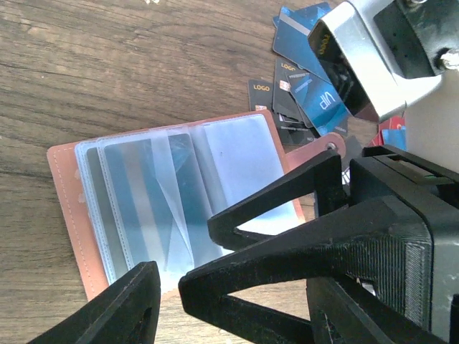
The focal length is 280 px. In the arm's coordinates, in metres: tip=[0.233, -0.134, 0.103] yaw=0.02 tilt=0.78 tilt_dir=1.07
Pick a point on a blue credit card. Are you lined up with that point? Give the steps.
Blue credit card: pixel (316, 96)
Going straight down, the gripper lands at: (234, 276)
Offset right in the picture ≈ 0.129 m
Offset up in the picture ≈ 0.139 m
Picture right, in the arm's axes = (cos(yaw), sin(yaw)) = (cos(0.02), sin(0.02)) = (1.000, 0.020)
Picture up, in the arm's axes = (-sin(yaw), cos(yaw)) = (-0.020, 1.000)
Move = offset right × picture right + offset up × picture up = 0.129 × (1.000, 0.020) + 0.139 × (-0.020, 1.000) = (0.126, 0.142) m
Goal = tip + move = (0.233, -0.134) + (0.126, 0.142) = (0.359, 0.008) m
Distance to move = √(0.126² + 0.142²) = 0.190 m
Lined up (within 0.02 m)? 0.190 ≥ 0.02, so no
